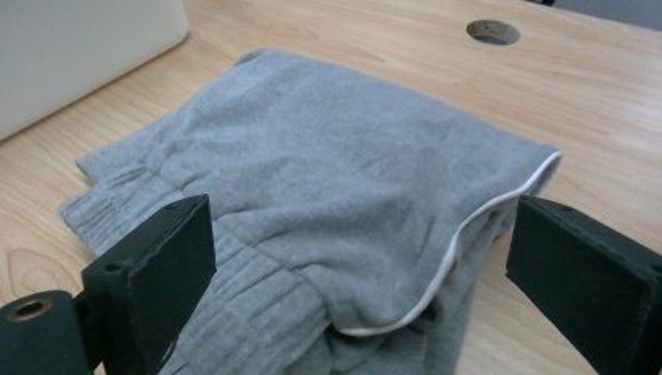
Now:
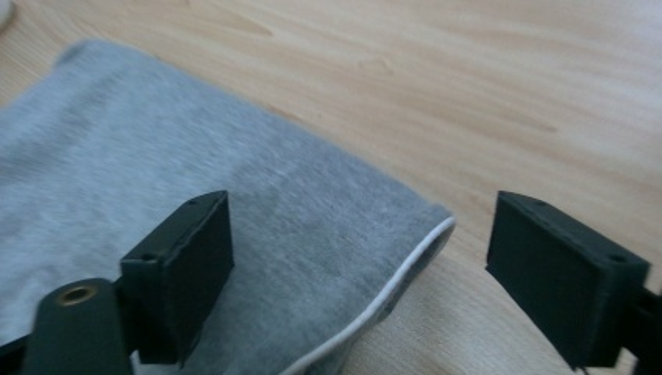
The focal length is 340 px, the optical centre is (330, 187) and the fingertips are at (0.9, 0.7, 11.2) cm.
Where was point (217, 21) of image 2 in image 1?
[342, 50]
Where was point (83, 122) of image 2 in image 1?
[278, 92]
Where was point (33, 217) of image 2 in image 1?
[254, 144]
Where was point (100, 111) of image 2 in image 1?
[290, 87]
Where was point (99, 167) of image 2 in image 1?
[295, 119]
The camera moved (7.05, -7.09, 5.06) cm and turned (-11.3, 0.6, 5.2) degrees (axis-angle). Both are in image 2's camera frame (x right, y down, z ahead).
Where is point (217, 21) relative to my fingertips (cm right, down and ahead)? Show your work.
Match in image 1: (342, 50)
Lens distortion: small
Corrected for the turn = (342, 50) rotated by (11.3, -0.6, -5.2) degrees = (322, -36)
Parallax in x = 322 - 217 = 105 px
Pixels from centre = 322 - 330 = -8 px
Depth = (focal length × move right - pixels from centre × move ahead) / parallax = (340 × 7.05 - (-8) × 5.06) / 105 = (2397 - (-40.48)) / 105 = 2437.48 / 105 = 23.2 cm
Right of the camera = (x - centre x) × depth / focal length = (217 - 330) × 23.2 / 340 = -7.7 cm
Down from the camera = (y - centre y) × depth / focal length = (21 - 187) × 23.2 / 340 = -11.3 cm
Offset = (right, down, depth) - fingertips = (-7.7, -11.3, 23.2) - (0.9, 0.7, 11.2) = (-8.6, -12.0, 12.0) cm
Between the fingers? no
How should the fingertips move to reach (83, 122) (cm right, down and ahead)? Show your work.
Match in image 1: (278, 92)
Lens distortion: small
Corrected for the turn = (278, 92) rotated by (11.3, -0.6, -5.2) degrees = (258, 20)
Parallax in x = 258 - 83 = 175 px
Pixels from centre = 258 - 330 = -72 px
Depth = (focal length × move right - pixels from centre × move ahead) / parallax = (340 × 7.05 - (-72) × 5.06) / 175 = (2397 - (-364.32)) / 175 = 2761.32 / 175 = 15.8 cm
Right of the camera = (x - centre x) × depth / focal length = (83 - 330) × 15.8 / 340 = -11.5 cm
Down from the camera = (y - centre y) × depth / focal length = (122 - 187) × 15.8 / 340 = -3.0 cm
Offset = (right, down, depth) - fingertips = (-11.5, -3.0, 15.8) - (0.9, 0.7, 11.2) = (-12.4, -3.7, 4.6) cm
Between the fingers? no
